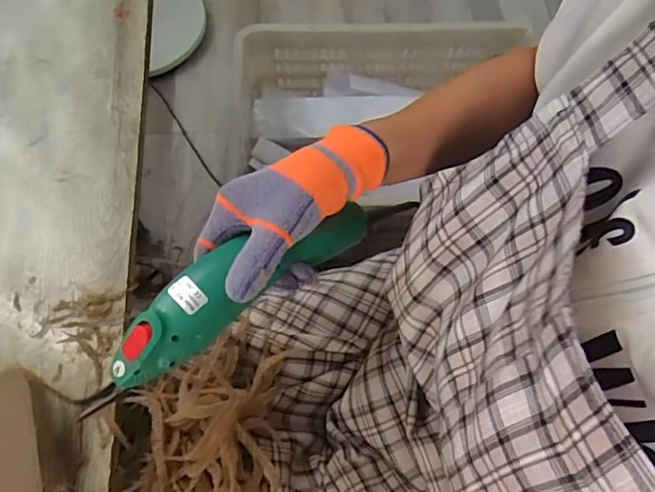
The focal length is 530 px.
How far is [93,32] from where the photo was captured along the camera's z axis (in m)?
0.59

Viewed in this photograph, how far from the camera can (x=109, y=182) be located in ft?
1.67

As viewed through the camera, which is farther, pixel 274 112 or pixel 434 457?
pixel 274 112

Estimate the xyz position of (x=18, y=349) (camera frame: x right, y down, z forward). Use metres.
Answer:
(-0.259, 0.086, 0.444)

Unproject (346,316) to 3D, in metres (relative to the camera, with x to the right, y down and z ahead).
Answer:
(0.017, 0.064, 0.479)

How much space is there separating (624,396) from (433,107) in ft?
0.83

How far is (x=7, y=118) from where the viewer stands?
53.5 cm

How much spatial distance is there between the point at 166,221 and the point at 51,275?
2.017 feet

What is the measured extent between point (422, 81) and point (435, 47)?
0.281ft

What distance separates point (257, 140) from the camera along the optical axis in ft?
3.15

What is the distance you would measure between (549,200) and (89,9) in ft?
1.84

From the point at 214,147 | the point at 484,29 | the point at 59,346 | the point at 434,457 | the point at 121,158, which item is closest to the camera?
the point at 434,457

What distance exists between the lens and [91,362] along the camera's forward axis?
43.7cm

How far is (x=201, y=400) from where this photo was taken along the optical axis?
0.41 m

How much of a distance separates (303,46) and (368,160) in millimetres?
628

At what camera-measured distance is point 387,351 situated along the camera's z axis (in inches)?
16.63

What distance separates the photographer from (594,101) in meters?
0.24

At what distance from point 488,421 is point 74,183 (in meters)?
0.44

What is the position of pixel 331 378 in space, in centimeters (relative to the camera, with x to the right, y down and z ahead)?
(0.3, 11.6, 46.6)

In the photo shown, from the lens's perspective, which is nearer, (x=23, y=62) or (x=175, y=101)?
(x=23, y=62)

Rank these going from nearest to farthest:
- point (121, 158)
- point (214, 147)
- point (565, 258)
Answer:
point (565, 258), point (121, 158), point (214, 147)

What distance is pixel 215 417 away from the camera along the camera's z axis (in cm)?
38.3

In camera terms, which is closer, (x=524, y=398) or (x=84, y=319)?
(x=524, y=398)
